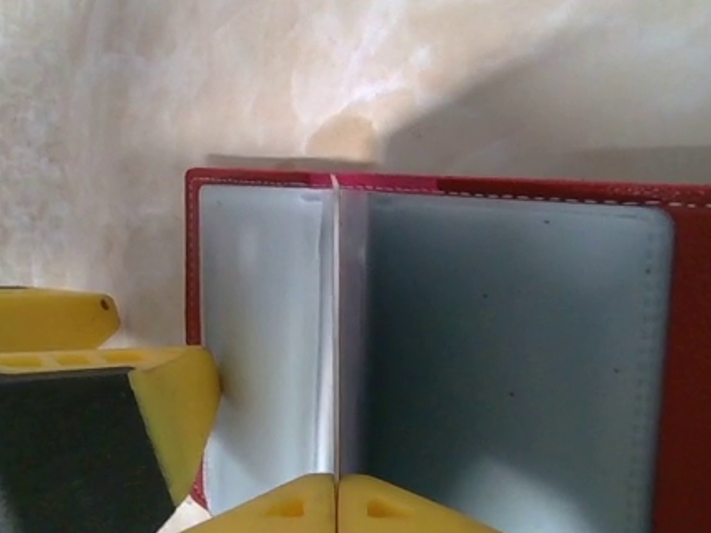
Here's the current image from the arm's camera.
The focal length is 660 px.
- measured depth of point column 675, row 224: 9 centimeters
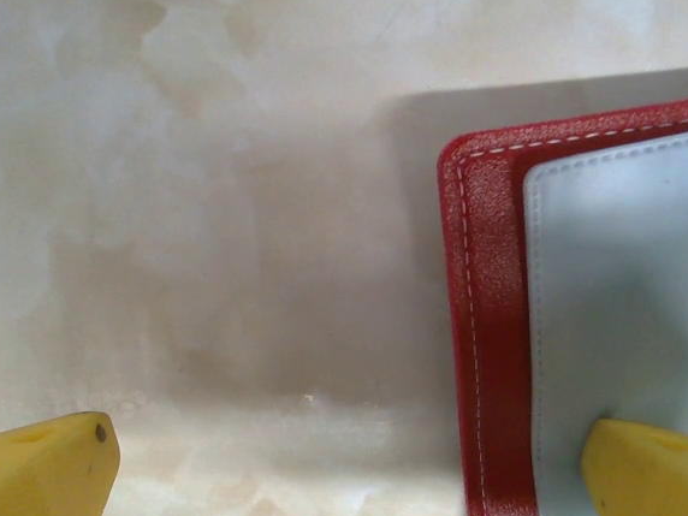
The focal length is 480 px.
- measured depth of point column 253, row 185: 9 centimeters
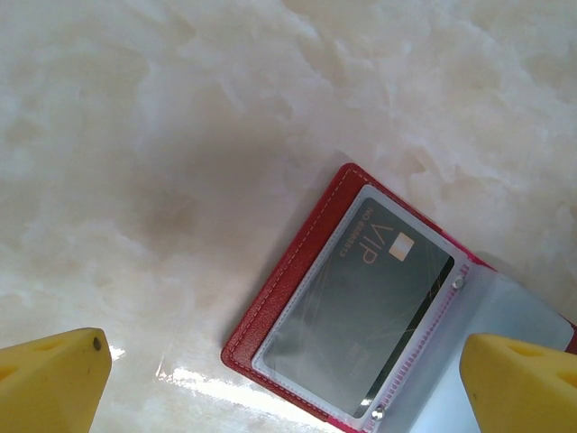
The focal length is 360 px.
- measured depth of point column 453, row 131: 17 centimeters
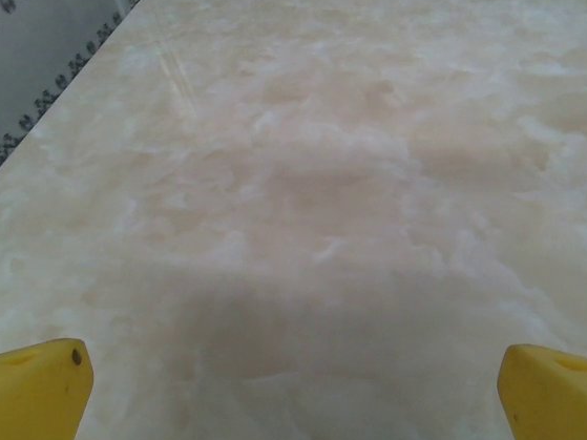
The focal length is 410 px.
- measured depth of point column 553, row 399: 8 centimeters
